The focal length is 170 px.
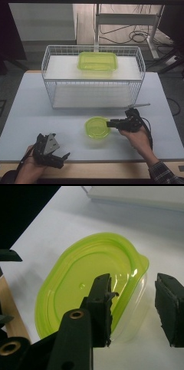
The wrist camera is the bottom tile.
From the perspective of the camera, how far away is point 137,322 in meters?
0.160

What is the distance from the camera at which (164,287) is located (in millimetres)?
85

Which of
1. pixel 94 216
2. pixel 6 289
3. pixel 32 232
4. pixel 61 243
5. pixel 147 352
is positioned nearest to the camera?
pixel 147 352

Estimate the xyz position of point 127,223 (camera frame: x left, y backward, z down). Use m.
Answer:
(-0.052, -0.235, -0.079)

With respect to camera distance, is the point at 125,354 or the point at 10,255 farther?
the point at 10,255

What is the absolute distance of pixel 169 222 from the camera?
0.616ft

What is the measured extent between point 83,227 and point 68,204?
122mm

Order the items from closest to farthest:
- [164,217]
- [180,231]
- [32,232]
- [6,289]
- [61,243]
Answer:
1. [180,231]
2. [164,217]
3. [61,243]
4. [6,289]
5. [32,232]

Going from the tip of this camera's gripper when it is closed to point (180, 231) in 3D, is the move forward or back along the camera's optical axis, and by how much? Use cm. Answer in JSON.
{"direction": "forward", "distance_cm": 6.3}

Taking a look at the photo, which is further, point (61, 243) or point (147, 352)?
point (61, 243)

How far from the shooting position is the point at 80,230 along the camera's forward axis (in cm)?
30.8

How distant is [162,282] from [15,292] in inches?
12.71

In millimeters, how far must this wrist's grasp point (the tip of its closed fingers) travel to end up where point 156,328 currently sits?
62

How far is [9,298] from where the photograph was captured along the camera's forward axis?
35.7 cm

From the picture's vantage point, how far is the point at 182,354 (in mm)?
123

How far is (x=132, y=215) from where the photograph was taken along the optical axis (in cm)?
23.6

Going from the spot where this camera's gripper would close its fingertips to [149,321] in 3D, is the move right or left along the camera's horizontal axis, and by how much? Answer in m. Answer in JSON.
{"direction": "right", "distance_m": 0.028}

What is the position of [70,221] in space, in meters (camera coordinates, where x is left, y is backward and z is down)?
(0.041, -0.347, -0.114)

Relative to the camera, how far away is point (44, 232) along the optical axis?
1.324 feet

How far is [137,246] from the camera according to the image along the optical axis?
20.4 cm

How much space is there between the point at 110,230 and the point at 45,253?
0.155 meters

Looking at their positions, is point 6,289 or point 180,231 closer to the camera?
point 180,231

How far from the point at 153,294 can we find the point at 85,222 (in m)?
0.203

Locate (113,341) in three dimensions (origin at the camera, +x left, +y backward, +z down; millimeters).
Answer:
(-23, -169, 65)

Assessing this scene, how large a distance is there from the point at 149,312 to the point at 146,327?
1.5 centimetres

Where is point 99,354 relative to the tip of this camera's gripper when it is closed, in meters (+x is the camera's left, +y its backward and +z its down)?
(0.019, -0.065, 0.073)

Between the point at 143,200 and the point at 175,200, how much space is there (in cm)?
4.8
